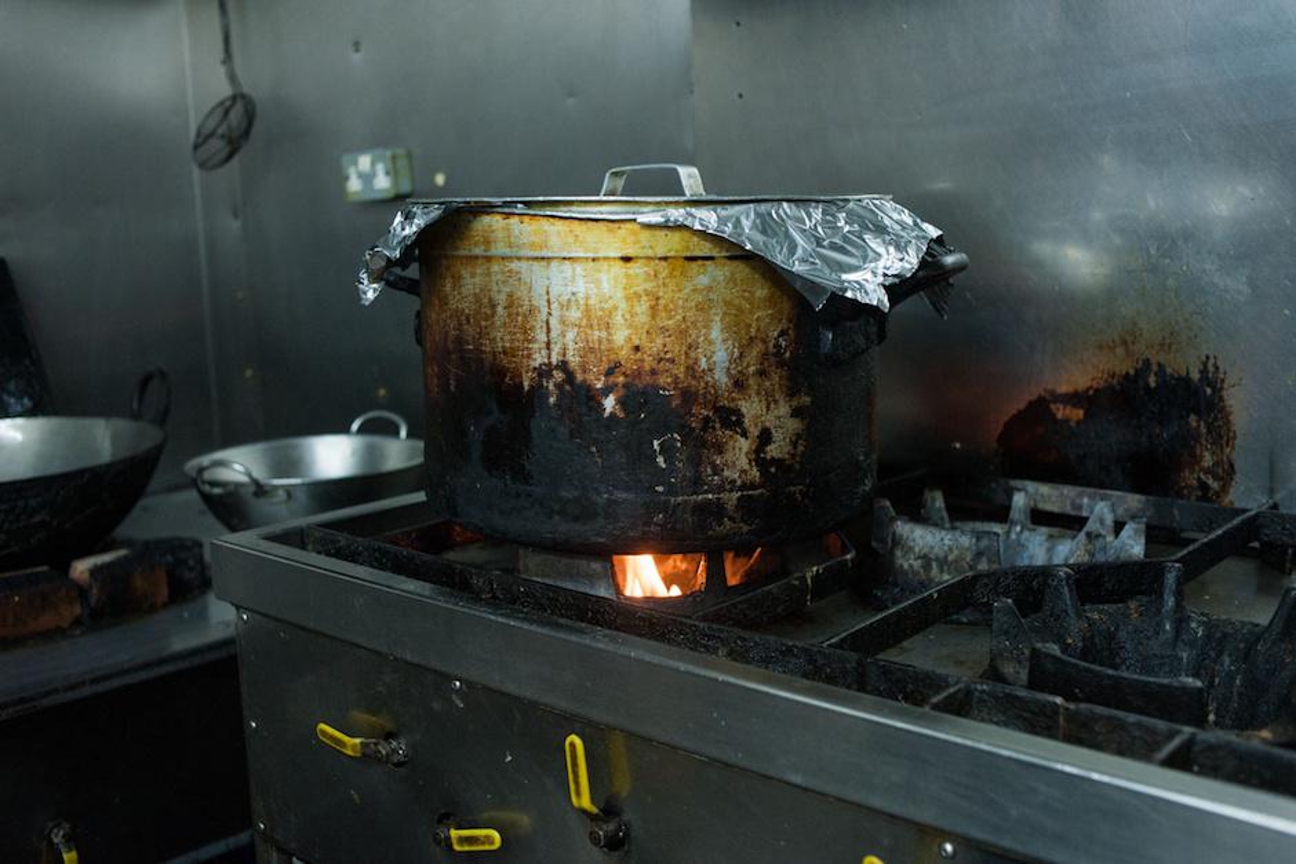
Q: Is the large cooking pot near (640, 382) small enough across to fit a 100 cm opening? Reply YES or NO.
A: YES
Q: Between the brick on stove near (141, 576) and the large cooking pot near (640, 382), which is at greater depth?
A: Farther: the brick on stove
